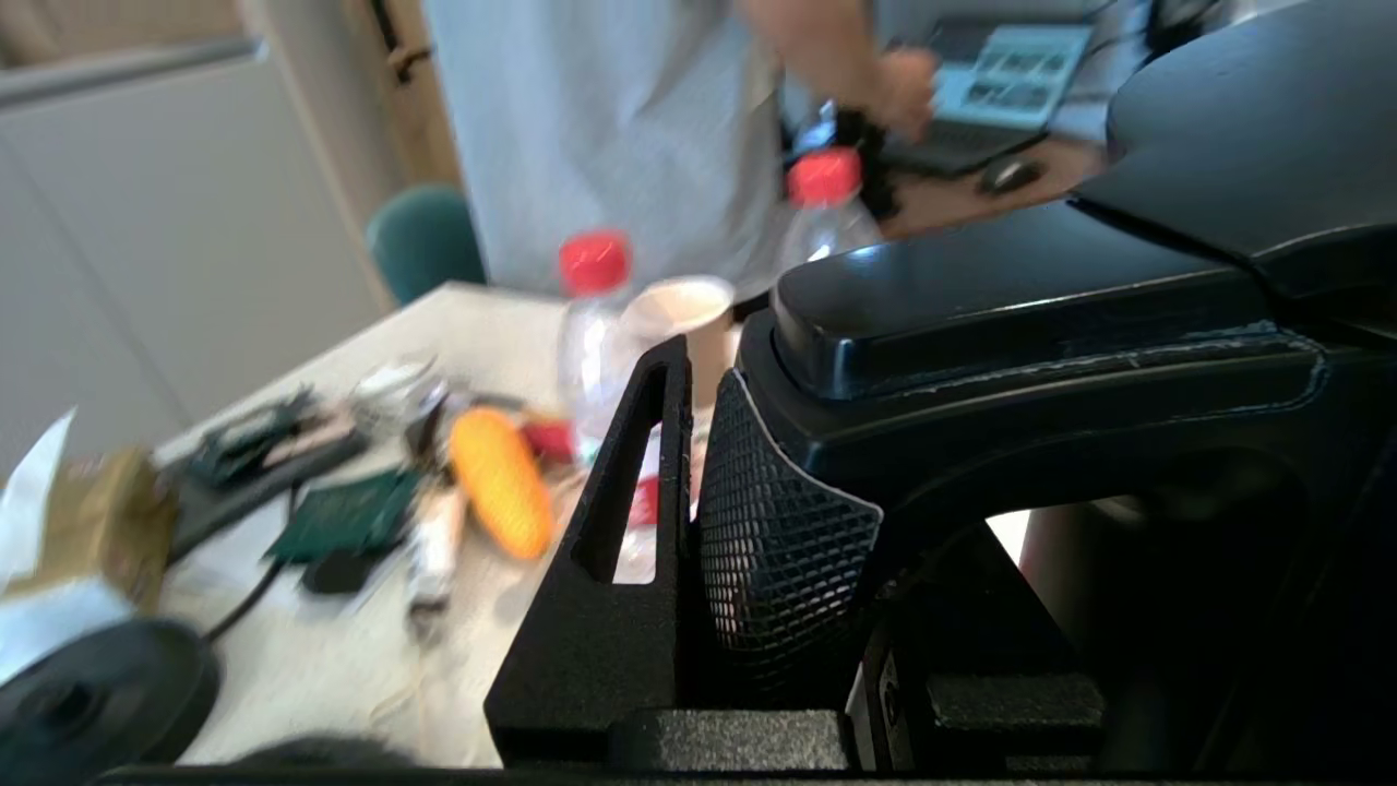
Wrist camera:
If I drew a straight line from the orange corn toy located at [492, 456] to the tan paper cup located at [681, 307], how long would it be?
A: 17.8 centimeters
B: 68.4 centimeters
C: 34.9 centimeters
A
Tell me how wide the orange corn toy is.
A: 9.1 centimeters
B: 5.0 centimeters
B
